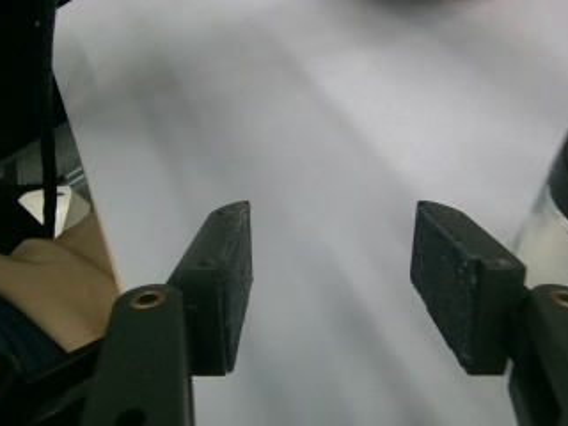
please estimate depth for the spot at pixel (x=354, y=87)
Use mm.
235 millimetres
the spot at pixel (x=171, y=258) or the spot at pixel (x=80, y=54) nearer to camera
The spot at pixel (x=171, y=258)
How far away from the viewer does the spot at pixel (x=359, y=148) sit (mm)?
213 millimetres
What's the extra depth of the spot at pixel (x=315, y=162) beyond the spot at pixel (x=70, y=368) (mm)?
153 millimetres
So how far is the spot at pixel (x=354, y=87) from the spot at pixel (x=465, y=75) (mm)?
64 millimetres
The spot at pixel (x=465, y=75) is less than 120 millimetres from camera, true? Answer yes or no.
No
